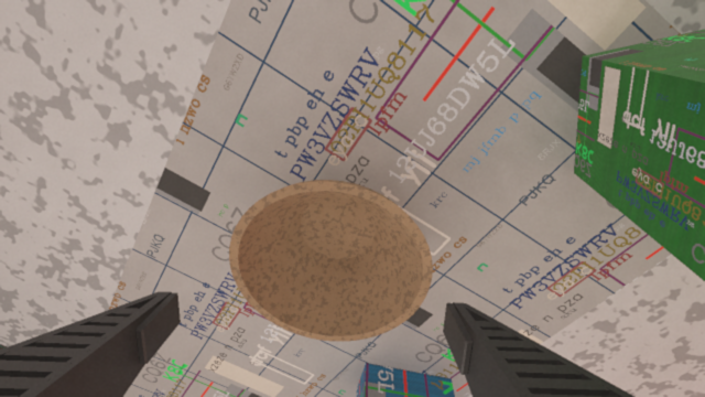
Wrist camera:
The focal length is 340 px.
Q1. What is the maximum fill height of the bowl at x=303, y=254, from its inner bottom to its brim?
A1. 34 millimeters.

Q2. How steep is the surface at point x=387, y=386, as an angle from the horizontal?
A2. 90°.

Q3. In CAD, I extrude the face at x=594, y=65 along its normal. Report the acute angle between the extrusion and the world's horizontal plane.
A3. 0°.

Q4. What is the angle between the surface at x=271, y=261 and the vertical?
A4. 33°.

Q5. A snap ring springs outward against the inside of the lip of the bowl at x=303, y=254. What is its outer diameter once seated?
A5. 83 millimeters.

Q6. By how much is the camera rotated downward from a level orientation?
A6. 61°.

